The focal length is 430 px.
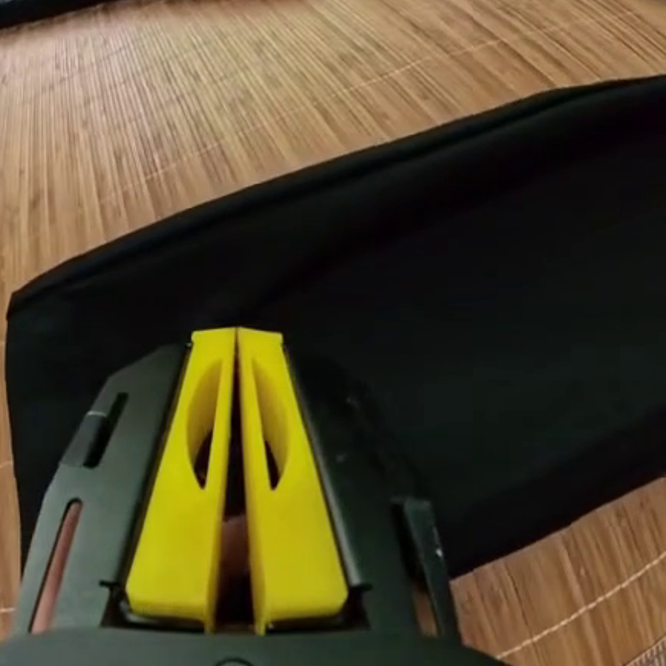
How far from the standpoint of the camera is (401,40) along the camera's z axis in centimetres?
33.8

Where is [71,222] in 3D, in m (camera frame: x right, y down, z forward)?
(-0.199, -0.089, 0.287)

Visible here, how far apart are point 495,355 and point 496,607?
0.120 m

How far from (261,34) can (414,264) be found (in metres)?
0.302

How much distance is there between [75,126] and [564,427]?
0.451m

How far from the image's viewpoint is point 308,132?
301 millimetres

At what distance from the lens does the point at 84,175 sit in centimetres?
30.7

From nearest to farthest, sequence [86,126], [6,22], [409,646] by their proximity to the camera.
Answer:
[409,646] < [86,126] < [6,22]

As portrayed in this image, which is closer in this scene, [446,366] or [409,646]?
[409,646]

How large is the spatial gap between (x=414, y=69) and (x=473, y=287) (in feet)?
0.695

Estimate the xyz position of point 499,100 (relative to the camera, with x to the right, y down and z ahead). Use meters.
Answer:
(0.135, -0.175, 0.300)

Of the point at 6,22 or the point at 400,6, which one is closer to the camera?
the point at 400,6

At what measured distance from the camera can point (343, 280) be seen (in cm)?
23.4

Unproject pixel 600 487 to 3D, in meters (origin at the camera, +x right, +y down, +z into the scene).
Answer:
(0.137, 0.073, 0.191)

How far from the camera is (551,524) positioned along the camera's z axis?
188 millimetres

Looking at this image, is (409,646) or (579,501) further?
(579,501)

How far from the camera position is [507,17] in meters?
0.346

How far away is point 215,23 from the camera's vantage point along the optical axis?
0.380 meters

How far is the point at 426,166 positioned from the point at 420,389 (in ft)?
0.421

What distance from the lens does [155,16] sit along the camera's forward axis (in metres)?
0.407

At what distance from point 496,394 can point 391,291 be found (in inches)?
2.92

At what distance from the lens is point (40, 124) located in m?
0.346

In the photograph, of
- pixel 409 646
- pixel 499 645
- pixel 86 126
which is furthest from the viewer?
pixel 86 126
